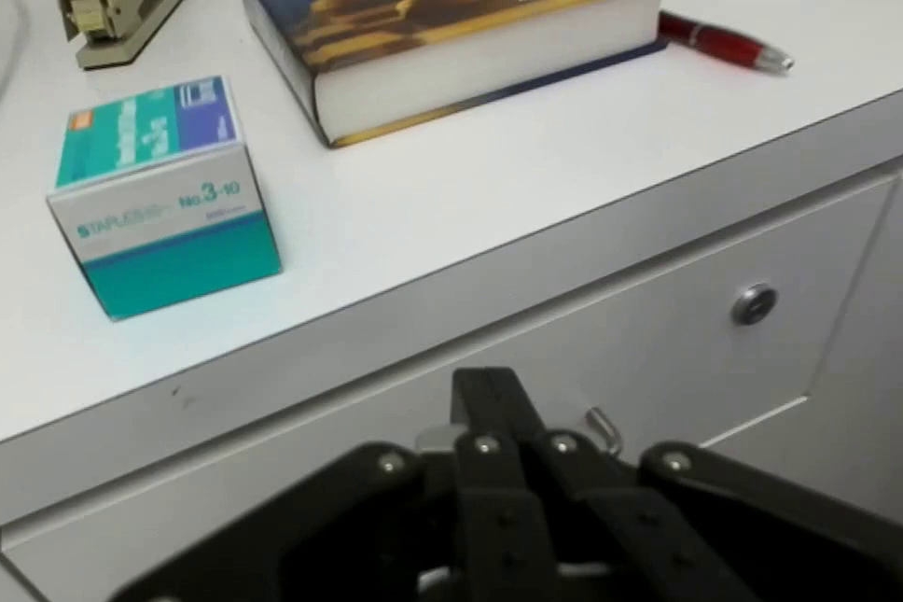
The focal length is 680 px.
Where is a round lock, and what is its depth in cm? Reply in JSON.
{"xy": [755, 305], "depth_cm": 35.9}
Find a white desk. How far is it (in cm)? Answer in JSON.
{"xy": [408, 204], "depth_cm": 29.7}
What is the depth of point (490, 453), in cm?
12.4
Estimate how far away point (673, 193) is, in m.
0.287
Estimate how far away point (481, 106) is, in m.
0.350
